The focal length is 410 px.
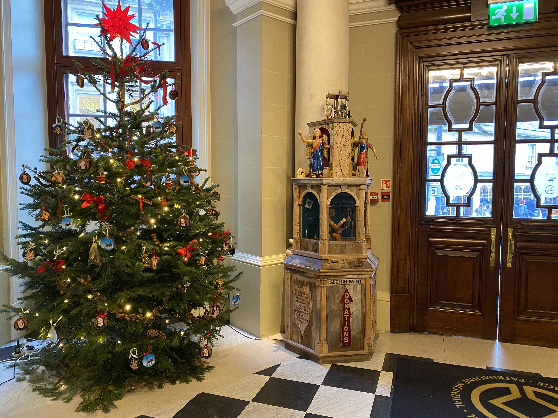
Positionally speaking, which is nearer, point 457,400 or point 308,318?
point 457,400

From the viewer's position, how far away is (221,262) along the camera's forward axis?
368 centimetres

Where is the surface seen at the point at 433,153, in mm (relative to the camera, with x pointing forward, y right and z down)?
(3725, 1385, -499)

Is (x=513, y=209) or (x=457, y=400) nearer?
(x=457, y=400)

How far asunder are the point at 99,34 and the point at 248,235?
6.98ft

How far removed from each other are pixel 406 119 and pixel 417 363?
6.71 ft

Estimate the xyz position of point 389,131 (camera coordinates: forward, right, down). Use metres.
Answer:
(3.76, 1.00, -0.70)

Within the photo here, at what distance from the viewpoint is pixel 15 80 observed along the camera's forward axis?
136 inches

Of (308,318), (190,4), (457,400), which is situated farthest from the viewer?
(190,4)

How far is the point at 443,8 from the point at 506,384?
2.99 metres

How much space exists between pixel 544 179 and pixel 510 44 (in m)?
1.16

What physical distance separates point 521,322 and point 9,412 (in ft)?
12.6

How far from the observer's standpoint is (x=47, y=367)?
9.78ft

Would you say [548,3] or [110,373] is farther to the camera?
[548,3]

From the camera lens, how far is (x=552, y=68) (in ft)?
11.2

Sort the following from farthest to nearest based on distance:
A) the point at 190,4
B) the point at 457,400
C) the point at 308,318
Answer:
the point at 190,4
the point at 308,318
the point at 457,400

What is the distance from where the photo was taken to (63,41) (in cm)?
378

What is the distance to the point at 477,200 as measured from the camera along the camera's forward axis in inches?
143

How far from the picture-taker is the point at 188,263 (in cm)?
282

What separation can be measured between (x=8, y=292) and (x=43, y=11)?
8.13 feet

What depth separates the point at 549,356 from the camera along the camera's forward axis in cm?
328

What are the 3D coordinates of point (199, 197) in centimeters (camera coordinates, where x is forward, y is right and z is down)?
(288, -56, -8)

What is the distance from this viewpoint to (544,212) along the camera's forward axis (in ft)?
11.4
